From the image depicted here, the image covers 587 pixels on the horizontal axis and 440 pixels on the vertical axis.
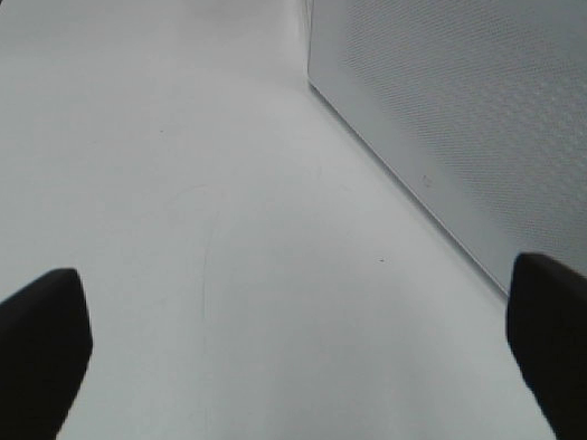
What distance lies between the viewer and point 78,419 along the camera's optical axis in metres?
0.359

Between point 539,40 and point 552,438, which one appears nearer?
point 539,40

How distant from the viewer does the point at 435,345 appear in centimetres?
39.5

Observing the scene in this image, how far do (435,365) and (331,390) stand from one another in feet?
0.244

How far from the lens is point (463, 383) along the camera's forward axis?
0.381 metres

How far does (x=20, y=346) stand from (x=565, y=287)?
0.316 ft

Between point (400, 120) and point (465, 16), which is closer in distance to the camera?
point (465, 16)

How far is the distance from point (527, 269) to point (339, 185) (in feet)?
1.203

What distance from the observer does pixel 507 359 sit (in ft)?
1.286

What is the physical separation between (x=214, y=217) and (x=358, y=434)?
19.8cm

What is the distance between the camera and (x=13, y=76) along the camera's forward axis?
1.795 feet

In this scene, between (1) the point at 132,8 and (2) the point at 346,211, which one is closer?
(2) the point at 346,211

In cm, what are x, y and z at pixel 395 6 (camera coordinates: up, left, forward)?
(14.9, -7.1, 37.6)

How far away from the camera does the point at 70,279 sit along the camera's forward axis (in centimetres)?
11.6

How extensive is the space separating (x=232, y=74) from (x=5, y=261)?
27.4 centimetres

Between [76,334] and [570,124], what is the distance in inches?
10.80

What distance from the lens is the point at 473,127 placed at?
36.2 centimetres

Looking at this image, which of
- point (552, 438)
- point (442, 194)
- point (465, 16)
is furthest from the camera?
point (442, 194)

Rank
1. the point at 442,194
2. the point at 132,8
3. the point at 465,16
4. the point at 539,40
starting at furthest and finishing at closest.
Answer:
1. the point at 132,8
2. the point at 442,194
3. the point at 465,16
4. the point at 539,40

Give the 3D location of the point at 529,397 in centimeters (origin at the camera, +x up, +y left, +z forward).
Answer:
(-11.8, -15.7, 37.7)

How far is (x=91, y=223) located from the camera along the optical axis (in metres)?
0.446

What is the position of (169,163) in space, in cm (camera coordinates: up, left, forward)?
(5.0, 11.0, 48.7)

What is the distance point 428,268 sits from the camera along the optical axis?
432 mm
